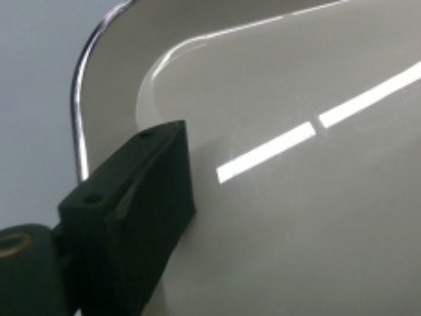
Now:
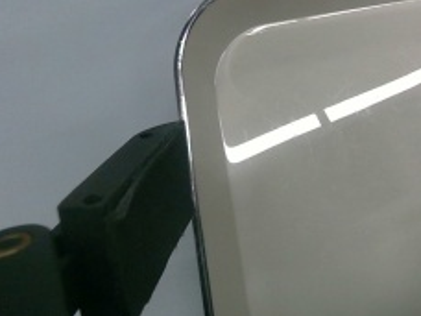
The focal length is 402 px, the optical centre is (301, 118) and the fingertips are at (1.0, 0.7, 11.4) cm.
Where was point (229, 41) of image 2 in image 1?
[153, 62]
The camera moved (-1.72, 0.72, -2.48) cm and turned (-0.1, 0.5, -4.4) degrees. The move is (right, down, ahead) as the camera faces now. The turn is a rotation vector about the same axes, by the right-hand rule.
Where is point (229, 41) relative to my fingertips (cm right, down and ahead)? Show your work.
Same point in image 1: (153, 62)
Lens distortion: small
Without the rotation = (153, 62) rotated by (0.1, -0.5, 4.4) degrees = (154, 50)
Parallax in x = 154 - 229 = -75 px
Pixels from centre = 154 - 301 = -147 px
Depth = (focal length * move right - pixels from centre * move ahead) / parallax = (402 * (-1.72) - (-147) * (-2.48)) / (-75) = (-691.44 - 364.56) / (-75) = -1056 / (-75) = 14.1 cm
Right of the camera = (x - centre x) * depth / focal length = (229 - 301) * 14.1 / 402 = -2.5 cm
Down from the camera = (y - centre y) * depth / focal length = (41 - 118) * 14.1 / 402 = -2.7 cm
From the fingertips = (right, down, depth) - fingertips = (-2.5, -2.7, 14.1) - (1.0, 0.7, 11.4) = (-3.5, -3.4, 2.7) cm
If I closed now, would that point be between the fingertips? no
